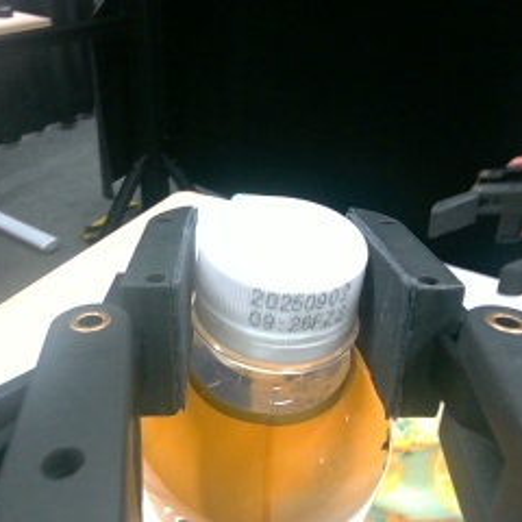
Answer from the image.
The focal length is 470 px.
Operator: Report x, y, z in inches for the bottle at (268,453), relative to the camera, with axes x right, y forward, z up.
Robot: (0.2, 3.7, -1.5)
